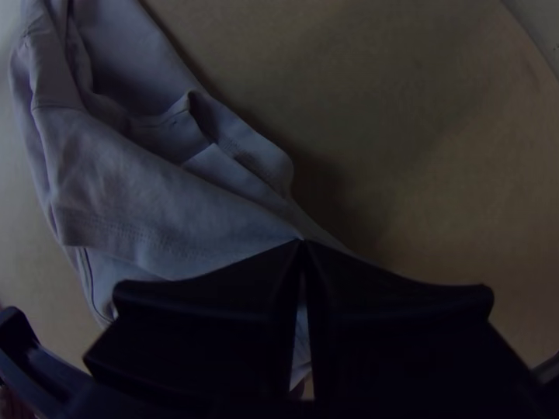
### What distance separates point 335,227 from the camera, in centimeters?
15.2 cm.

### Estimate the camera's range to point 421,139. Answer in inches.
5.6 in.

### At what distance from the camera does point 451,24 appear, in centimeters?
12.9 cm.

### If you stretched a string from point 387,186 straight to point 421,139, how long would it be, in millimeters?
38 mm.

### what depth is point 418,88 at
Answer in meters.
0.138 m.

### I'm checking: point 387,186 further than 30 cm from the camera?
No.

